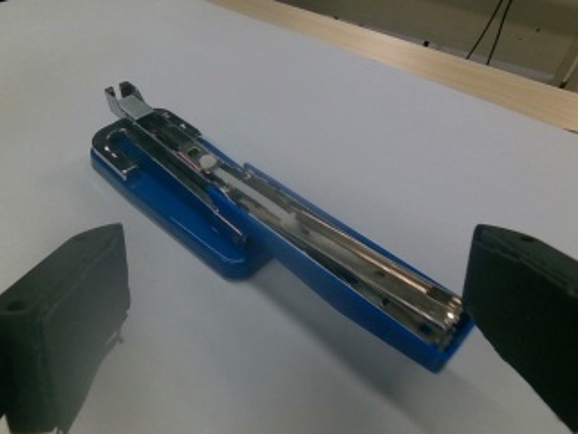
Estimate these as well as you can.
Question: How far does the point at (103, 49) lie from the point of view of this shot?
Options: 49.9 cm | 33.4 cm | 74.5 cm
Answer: 33.4 cm

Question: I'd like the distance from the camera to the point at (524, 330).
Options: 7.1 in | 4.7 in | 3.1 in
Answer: 3.1 in

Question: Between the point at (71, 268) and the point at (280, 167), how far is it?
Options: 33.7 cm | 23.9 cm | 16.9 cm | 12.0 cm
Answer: 16.9 cm

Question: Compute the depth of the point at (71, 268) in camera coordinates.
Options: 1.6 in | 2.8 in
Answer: 2.8 in

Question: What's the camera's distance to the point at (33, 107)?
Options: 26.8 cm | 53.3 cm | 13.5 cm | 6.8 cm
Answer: 26.8 cm

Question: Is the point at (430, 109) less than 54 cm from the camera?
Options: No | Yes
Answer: Yes

